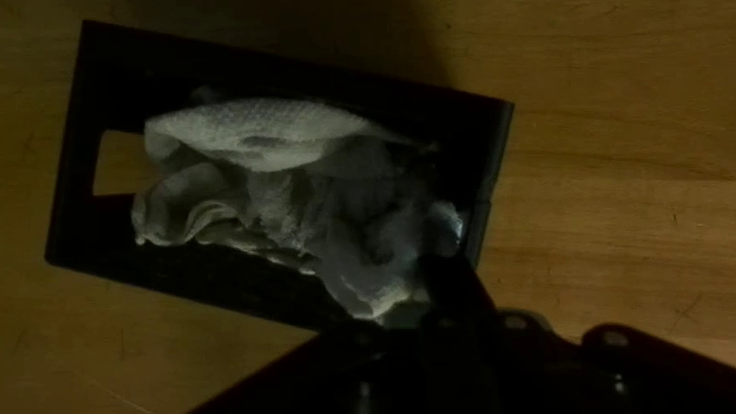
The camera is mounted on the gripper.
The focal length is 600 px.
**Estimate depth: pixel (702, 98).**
297 millimetres

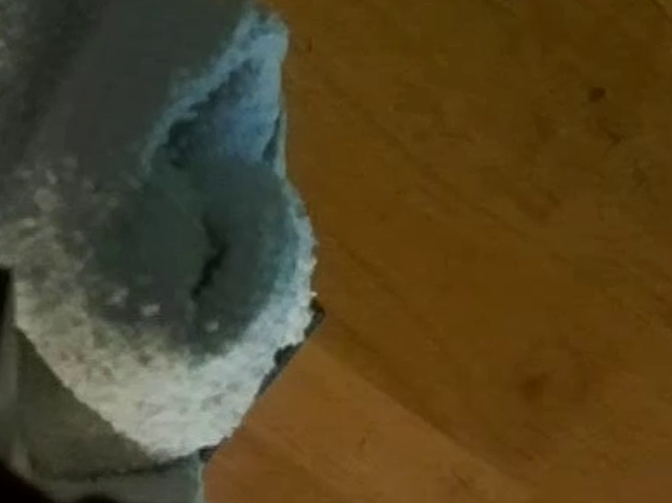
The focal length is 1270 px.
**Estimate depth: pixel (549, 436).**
481 millimetres

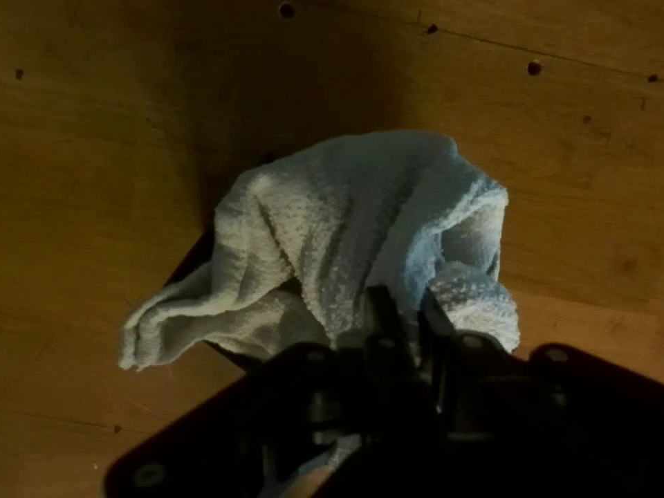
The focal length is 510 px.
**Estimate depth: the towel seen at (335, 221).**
189 millimetres

